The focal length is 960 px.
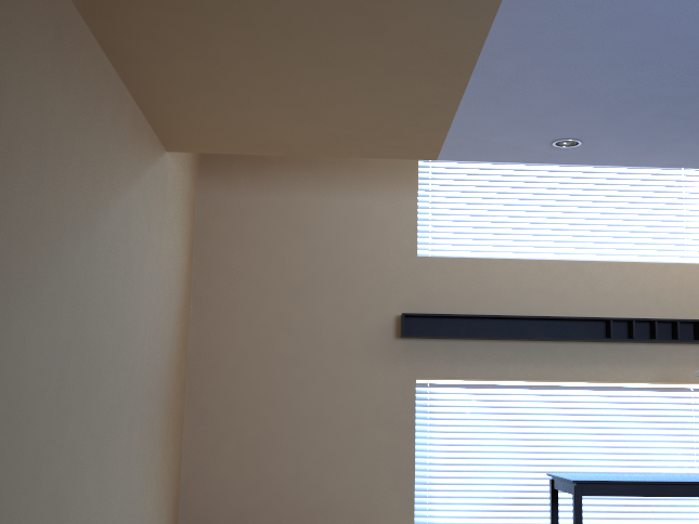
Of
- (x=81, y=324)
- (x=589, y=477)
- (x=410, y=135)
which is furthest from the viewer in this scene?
(x=589, y=477)

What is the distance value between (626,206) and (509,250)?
1291mm

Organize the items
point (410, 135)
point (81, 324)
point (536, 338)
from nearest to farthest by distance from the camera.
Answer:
1. point (81, 324)
2. point (410, 135)
3. point (536, 338)

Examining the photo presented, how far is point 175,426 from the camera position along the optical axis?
8287 mm

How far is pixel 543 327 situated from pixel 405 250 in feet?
4.85

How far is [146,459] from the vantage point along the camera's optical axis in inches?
279

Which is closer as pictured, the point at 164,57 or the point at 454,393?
the point at 164,57

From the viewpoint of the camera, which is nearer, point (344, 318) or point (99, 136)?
point (99, 136)

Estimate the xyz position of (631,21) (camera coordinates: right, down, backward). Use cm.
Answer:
(142, -121, -474)

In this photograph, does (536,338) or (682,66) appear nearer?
(682,66)

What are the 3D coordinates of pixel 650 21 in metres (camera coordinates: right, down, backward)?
(1.51, -1.21, -4.73)

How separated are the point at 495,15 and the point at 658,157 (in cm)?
300

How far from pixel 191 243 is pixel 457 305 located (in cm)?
253

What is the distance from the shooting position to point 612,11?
463cm

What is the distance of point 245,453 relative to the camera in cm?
875

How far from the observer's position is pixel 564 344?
895cm

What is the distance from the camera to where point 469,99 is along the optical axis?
600cm

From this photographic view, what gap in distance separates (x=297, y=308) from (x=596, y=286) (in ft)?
9.30

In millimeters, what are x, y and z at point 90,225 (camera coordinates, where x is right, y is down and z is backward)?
(-1395, -198, -5264)

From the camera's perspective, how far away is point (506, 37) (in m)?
5.00

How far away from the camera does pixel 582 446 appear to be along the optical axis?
30.0 ft

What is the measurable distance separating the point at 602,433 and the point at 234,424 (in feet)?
11.4

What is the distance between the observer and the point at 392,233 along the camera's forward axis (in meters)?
9.09
